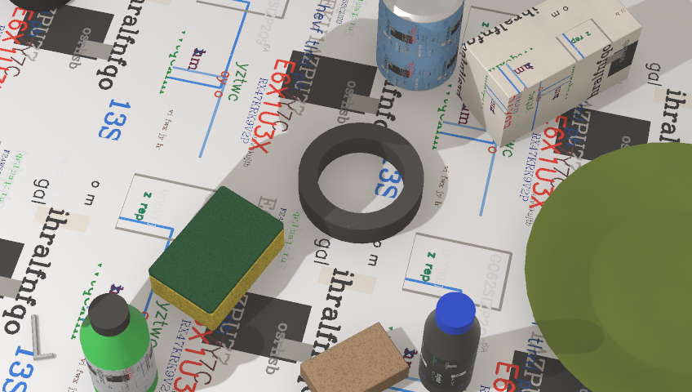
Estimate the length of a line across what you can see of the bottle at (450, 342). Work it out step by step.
Actual span ≈ 4.2 cm
Edges: (423, 338), (478, 347)
Apparent span = √((478 − 423)² + (347 − 338)²) = 56 px
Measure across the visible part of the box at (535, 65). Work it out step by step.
Actual span ≈ 16.5 cm
Edges: (465, 104), (630, 14)
Apparent span = √((630 − 465)² + (104 − 14)²) = 188 px
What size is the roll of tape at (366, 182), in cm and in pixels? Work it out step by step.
Actual span ≈ 10.6 cm
Edges: (299, 182), (423, 182)
Apparent span = 423 − 299 = 124 px
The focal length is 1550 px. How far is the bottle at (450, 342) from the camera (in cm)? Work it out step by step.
Distance = focal length × actual span / apparent span = 1550 × 4.2 / 56 = 116.2 cm
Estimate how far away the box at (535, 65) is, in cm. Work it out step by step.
Distance = focal length × actual span / apparent span = 1550 × 16.5 / 188 = 136.0 cm
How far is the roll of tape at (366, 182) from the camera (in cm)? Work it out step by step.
Distance = focal length × actual span / apparent span = 1550 × 10.6 / 124 = 132.5 cm
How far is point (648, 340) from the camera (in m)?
1.27
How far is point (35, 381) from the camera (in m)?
1.25
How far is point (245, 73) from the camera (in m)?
1.41
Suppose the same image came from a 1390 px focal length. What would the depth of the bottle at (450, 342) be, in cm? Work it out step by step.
Distance = focal length × actual span / apparent span = 1390 × 4.2 / 56 = 104.2 cm
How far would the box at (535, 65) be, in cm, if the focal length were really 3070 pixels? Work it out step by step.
Distance = focal length × actual span / apparent span = 3070 × 16.5 / 188 = 269.4 cm
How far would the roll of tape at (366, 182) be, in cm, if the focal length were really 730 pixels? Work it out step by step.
Distance = focal length × actual span / apparent span = 730 × 10.6 / 124 = 62.4 cm
